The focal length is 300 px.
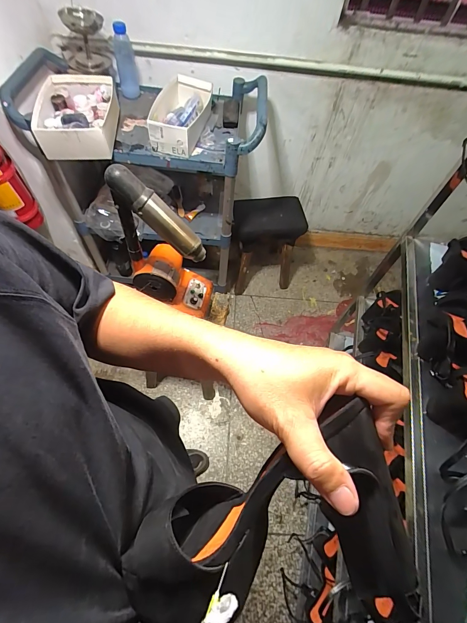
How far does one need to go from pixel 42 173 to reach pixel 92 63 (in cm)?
39.6

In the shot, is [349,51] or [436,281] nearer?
[436,281]

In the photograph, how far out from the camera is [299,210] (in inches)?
56.83

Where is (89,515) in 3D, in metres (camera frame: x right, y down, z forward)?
(-0.105, 0.147, 0.219)

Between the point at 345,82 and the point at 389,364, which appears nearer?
the point at 389,364

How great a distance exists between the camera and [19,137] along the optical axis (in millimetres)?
975

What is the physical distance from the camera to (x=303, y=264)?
1.85 metres

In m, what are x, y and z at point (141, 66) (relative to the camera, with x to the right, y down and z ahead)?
(-0.341, -0.902, 1.117)

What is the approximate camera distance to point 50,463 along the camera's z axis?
198 mm

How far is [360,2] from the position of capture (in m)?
1.17

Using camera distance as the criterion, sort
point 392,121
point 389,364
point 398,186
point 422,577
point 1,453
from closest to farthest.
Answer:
1. point 1,453
2. point 422,577
3. point 389,364
4. point 392,121
5. point 398,186

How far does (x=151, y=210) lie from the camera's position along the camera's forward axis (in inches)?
26.43

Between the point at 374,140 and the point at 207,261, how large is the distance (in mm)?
981

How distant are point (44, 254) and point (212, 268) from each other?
4.609ft

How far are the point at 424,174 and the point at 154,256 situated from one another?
146.2 centimetres

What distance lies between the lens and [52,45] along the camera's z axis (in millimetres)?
1053

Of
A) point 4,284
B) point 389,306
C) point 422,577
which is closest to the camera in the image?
point 4,284

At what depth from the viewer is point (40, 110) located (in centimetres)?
87.2

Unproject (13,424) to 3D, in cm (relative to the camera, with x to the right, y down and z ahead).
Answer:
(-13.3, 6.8, 18.3)

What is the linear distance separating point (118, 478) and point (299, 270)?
1.70 metres

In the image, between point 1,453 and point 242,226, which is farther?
point 242,226

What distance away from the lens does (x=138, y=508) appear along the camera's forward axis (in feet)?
0.90

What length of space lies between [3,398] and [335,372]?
0.22m
